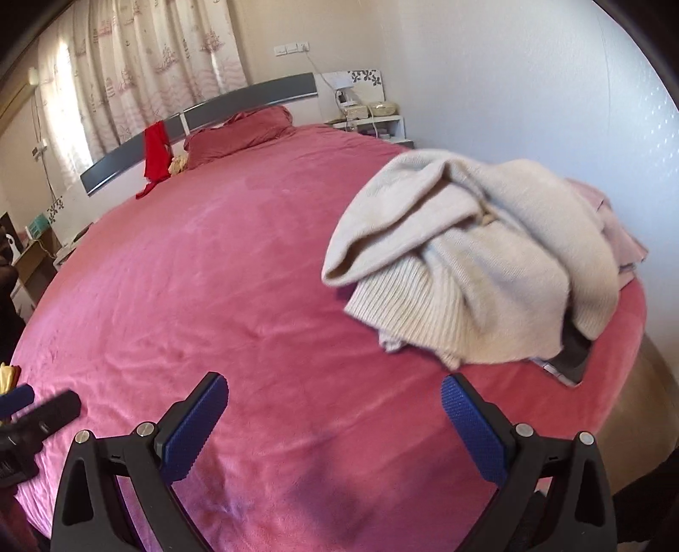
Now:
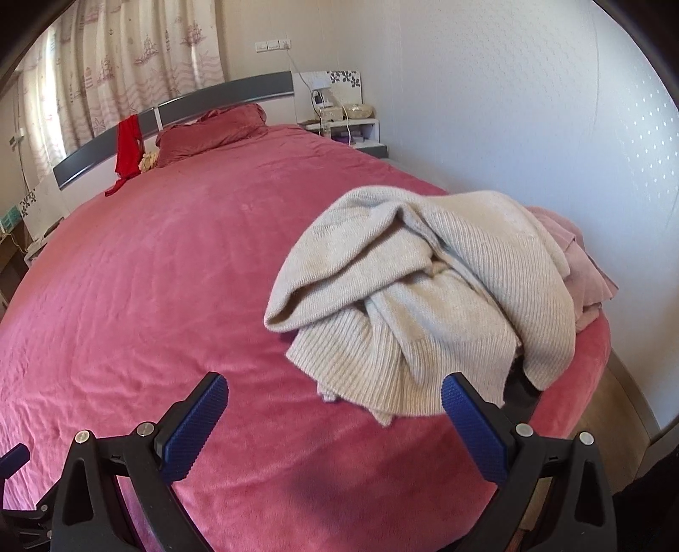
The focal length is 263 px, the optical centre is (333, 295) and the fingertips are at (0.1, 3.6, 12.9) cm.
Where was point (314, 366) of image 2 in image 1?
[376, 315]
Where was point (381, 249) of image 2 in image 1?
[434, 201]
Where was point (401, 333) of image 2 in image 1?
[462, 272]
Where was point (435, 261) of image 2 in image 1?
[483, 213]
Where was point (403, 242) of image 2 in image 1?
[454, 193]
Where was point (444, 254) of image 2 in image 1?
[490, 206]
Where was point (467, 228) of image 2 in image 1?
[509, 180]
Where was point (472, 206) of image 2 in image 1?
[510, 169]
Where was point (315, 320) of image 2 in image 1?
[375, 271]
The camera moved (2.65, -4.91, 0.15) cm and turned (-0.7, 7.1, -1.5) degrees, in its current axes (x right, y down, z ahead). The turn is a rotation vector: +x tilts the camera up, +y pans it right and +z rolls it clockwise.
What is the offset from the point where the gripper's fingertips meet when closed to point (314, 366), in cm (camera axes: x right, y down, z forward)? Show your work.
Same point in image 1: (376, 315)
Lens distortion: small
With the camera's turn undone = (376, 315) rotated by (0.7, -7.1, 1.5) degrees = (343, 312)
Parallax in y = 312 - 366 = -54 px
Pixels from centre = 312 - 295 = 17 px
Depth = (focal length · move down - pixels from centre · move ahead) / parallax = (263 · (-4.91) - 17 · 0.15) / (-54) = (-1291.33 - 2.55) / (-54) = -1293.88 / (-54) = 24.0 cm
Right of the camera ≈ -1.8 cm
Down from the camera ≈ 6.7 cm
From the fingertips = (right, down, depth) - fingertips = (-1.8, 6.7, 24.0) - (0.1, 3.6, 12.9) = (-1.9, 3.1, 11.1) cm
Between the fingers? no
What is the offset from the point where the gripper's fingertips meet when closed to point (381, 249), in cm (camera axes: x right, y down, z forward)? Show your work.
Same point in image 1: (434, 201)
Lens distortion: too large to triangulate
Depth by eye ≈ 23.5 cm
Right of the camera = (x - centre x) · depth / focal length = (381 - 333) · 23.5 / 263 = 4.3 cm
Down from the camera = (y - centre y) · depth / focal length = (249 - 295) · 23.5 / 263 = -4.1 cm
From the fingertips = (right, down, depth) - fingertips = (4.3, -4.1, 23.5) - (0.1, 3.6, 12.9) = (4.2, -7.7, 10.6) cm
Between the fingers? no
